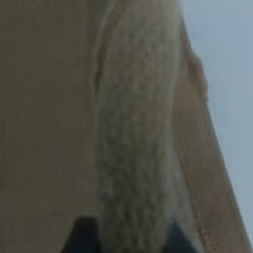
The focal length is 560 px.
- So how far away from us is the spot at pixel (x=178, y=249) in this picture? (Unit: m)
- 0.103m
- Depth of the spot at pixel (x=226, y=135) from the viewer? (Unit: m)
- 0.392m
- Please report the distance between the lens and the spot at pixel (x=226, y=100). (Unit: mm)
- 396mm
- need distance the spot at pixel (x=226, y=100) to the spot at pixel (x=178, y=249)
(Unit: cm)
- 30.2cm
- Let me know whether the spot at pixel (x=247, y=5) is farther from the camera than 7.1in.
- Yes
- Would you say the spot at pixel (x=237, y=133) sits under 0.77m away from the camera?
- Yes
